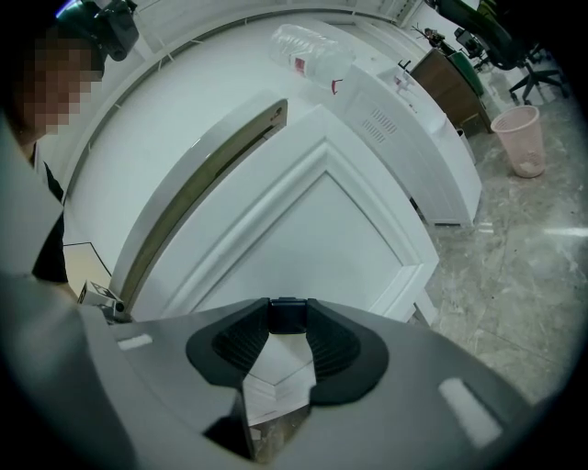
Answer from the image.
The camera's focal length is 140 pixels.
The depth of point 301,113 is 0.693 m.
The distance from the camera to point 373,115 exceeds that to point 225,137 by 0.239 m.
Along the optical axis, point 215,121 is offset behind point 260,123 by 0.447 m.
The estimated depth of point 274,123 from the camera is 0.233 m.
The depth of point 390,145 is 0.478 m.
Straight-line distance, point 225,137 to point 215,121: 0.794 m.
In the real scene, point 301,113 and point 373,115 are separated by 0.454 m, point to point.
